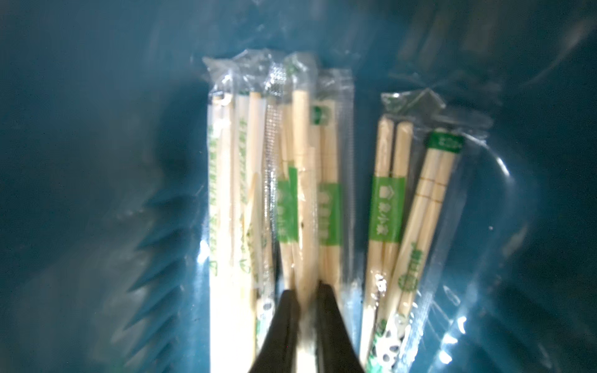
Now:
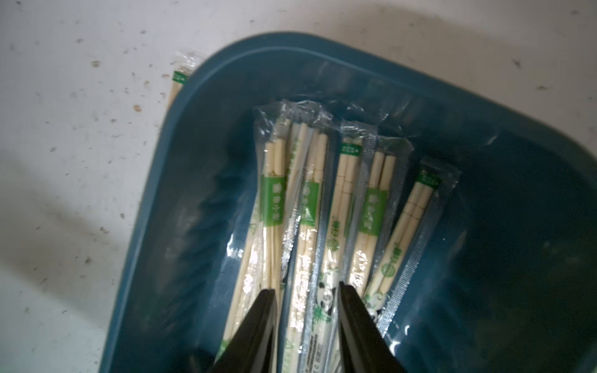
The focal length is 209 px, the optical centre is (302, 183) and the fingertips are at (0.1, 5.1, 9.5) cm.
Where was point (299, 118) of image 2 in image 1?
[243, 86]
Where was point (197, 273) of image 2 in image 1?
[161, 332]
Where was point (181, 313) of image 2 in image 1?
out of view
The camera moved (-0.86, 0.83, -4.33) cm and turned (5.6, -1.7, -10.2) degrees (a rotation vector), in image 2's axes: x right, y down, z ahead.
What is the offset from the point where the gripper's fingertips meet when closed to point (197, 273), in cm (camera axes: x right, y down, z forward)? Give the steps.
Same point in image 1: (161, 332)
Lens distortion: small
With the camera's turn undone = (161, 332) rotated by (-5.6, 1.7, 10.2) degrees = (133, 332)
Disparity in x = 133 - 197 = -64 px
Pixels from centre = 133 - 302 = -169 px
Depth = (focal length × move right - pixels from centre × move ahead) / disparity = (209 × (-0.86) - (-169) × (-4.33)) / (-64) = (-179.74 - 731.77) / (-64) = -911.51 / (-64) = 14.2 cm
Right of the camera ≈ -7.2 cm
Down from the camera ≈ 5.7 cm
From the fingertips = (right, down, depth) - fingertips = (-7.2, 5.7, 14.2) - (0.1, 5.1, 9.5) = (-7.3, 0.6, 4.7) cm
Between the fingers? no
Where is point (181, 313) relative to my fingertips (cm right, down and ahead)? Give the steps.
Same point in image 1: out of view, so can't triangulate
Estimated depth ≈ 13.7 cm
Right of the camera ≈ -8.0 cm
Down from the camera ≈ 8.0 cm
From the fingertips = (right, down, depth) - fingertips = (-8.0, 8.0, 13.7) - (0.1, 5.1, 9.5) = (-8.1, 2.9, 4.2) cm
Between the fingers? no
